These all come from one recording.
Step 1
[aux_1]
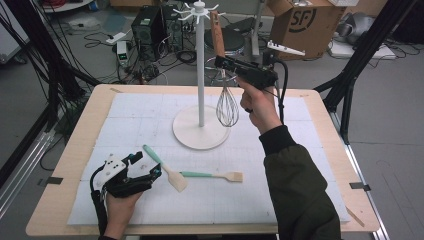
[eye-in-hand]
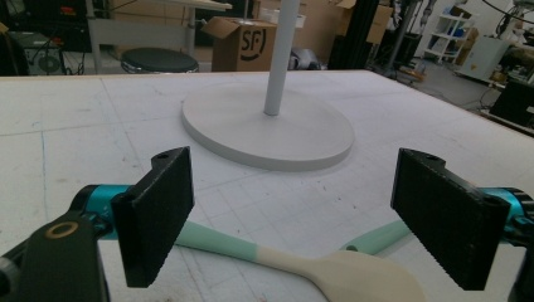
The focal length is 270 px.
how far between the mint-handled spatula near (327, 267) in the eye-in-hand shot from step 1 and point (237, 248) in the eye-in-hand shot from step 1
Around 0.057 m.
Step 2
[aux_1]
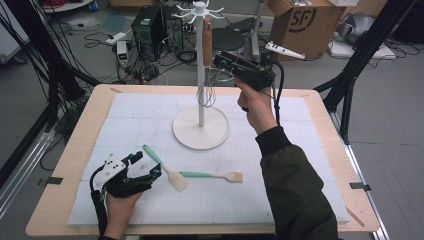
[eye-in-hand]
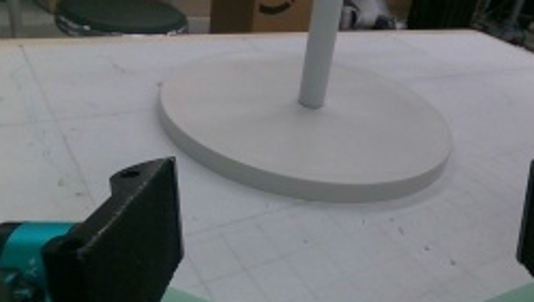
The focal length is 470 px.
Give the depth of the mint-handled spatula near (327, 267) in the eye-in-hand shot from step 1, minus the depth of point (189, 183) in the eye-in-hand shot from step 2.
-0.087 m.
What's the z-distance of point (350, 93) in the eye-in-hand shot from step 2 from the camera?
Around 0.365 m.
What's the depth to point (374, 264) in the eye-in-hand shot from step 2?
Around 0.217 m.
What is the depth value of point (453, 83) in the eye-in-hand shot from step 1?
Around 3.556 m.
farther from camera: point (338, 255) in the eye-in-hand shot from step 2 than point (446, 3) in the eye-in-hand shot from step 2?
No.
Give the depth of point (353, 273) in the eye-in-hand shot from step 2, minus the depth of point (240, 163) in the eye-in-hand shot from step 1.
-0.045 m.
